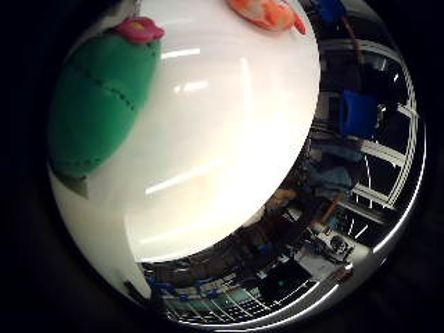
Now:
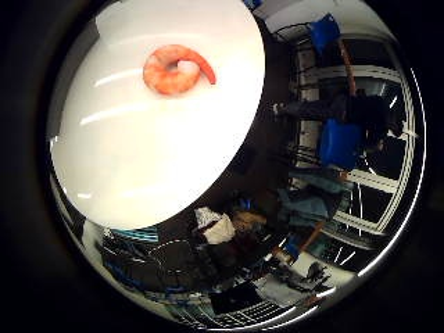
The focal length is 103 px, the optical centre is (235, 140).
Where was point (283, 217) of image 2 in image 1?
[310, 189]
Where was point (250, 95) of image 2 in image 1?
[314, 56]
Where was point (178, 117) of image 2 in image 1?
[275, 61]
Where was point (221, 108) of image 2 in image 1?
[303, 63]
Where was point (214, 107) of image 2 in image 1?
[299, 60]
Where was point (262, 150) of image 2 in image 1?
hidden
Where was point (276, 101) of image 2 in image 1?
hidden
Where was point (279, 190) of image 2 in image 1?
[304, 163]
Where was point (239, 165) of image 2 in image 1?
hidden
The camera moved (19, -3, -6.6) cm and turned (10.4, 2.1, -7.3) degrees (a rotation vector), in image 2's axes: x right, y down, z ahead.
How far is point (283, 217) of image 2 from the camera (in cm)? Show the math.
In image 1: (310, 189)
Lens distortion: too large to triangulate
Depth by eye: about 95.2 cm
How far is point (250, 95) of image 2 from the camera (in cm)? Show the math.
In image 1: (314, 56)
Lens distortion: too large to triangulate
Depth by eye: about 29.1 cm
